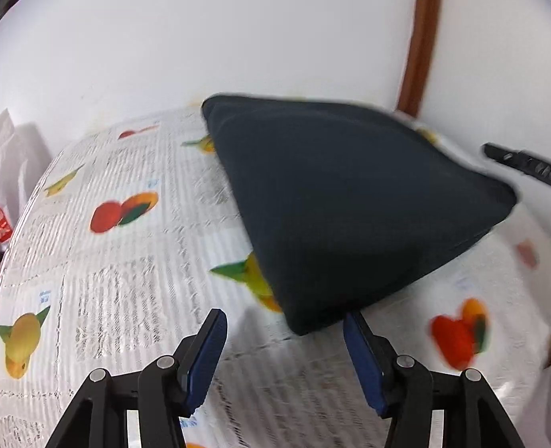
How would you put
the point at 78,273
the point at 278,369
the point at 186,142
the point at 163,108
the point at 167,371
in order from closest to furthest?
the point at 167,371 < the point at 278,369 < the point at 78,273 < the point at 186,142 < the point at 163,108

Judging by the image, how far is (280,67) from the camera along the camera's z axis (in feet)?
1.654

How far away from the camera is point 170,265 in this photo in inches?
6.90

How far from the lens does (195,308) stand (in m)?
0.151

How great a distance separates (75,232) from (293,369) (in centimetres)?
24.5

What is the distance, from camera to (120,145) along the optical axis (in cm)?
33.8

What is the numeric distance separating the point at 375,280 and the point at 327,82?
0.604m

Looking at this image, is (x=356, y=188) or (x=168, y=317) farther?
(x=356, y=188)

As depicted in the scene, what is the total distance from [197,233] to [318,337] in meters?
0.127

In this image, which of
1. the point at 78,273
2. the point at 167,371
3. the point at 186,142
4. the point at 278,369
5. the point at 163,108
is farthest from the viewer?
the point at 163,108

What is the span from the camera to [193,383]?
6.4cm

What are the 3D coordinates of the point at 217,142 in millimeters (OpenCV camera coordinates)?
(-63, -89, 249)

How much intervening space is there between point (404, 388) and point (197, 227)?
191mm

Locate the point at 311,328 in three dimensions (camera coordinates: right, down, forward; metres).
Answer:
(0.021, 0.063, 0.138)

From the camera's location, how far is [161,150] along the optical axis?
31.6 centimetres

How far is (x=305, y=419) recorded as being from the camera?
0.334 feet

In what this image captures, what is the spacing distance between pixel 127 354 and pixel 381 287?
0.171m

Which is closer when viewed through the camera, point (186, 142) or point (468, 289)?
point (468, 289)

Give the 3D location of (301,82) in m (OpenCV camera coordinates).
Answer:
(0.062, -0.362, 0.550)

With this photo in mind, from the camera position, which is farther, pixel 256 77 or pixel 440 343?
pixel 256 77

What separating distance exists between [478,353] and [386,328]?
0.302 ft

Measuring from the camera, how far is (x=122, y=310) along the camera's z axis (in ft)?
0.472

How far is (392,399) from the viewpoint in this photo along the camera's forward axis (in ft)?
0.178
